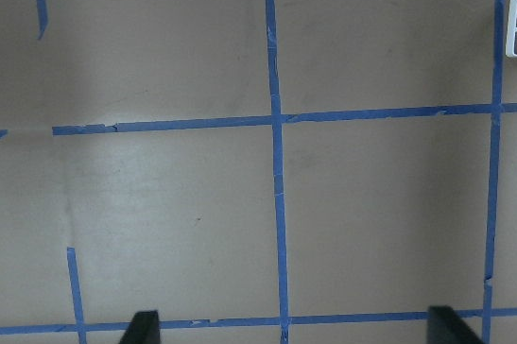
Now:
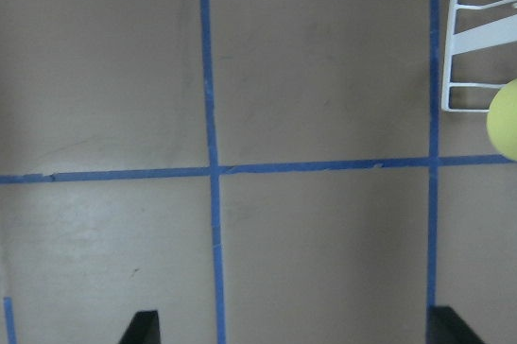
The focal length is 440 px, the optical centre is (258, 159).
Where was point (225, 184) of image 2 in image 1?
[287, 133]
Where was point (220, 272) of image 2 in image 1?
[281, 220]
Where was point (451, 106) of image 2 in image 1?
[516, 51]
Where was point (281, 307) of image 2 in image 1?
[341, 254]
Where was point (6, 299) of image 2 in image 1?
[69, 249]
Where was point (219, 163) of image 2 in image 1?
[282, 112]
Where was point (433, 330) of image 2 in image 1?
on the gripper
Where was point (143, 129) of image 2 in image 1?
[205, 77]
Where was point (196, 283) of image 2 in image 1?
[257, 231]
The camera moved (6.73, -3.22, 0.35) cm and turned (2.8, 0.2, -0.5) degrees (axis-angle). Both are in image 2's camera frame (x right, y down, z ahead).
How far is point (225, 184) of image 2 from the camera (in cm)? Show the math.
Same point in image 1: (287, 133)
Lens distortion: small
Without the rotation = (287, 133) rotated by (-2.8, -0.2, 0.5) degrees = (286, 155)
Parallax in x = 286 − 225 = 61 px
Pixels from centre = 286 − 258 = 28 px
Depth = (focal length × move right − pixels from centre × move ahead) ÷ parallax = (440 × 6.73 − 28 × 0.35) ÷ 61 = (2961.2 − 9.8) ÷ 61 = 2951.4 ÷ 61 = 48.4 cm
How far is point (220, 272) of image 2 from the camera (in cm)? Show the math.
Same point in image 1: (281, 220)
Lens distortion: small
Without the rotation = (281, 220) rotated by (-2.8, -0.2, 0.5) degrees = (279, 242)
Parallax in x = 279 − 220 = 59 px
Pixels from centre = 279 − 258 = 21 px
Depth = (focal length × move right − pixels from centre × move ahead) ÷ parallax = (440 × 6.73 − 21 × 0.35) ÷ 59 = (2961.2 − 7.35) ÷ 59 = 2953.85 ÷ 59 = 50.1 cm
